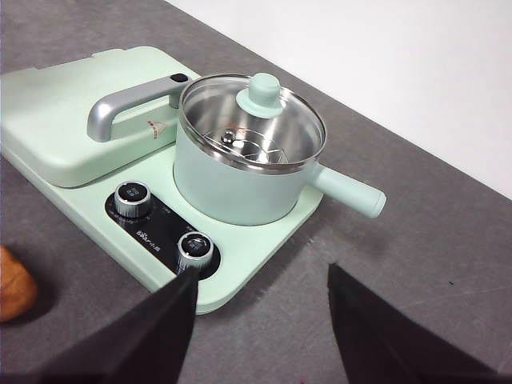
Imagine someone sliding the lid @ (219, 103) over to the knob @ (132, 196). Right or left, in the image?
left
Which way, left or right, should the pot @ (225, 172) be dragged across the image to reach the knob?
left
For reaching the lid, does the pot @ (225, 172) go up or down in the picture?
up
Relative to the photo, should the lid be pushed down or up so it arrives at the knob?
down
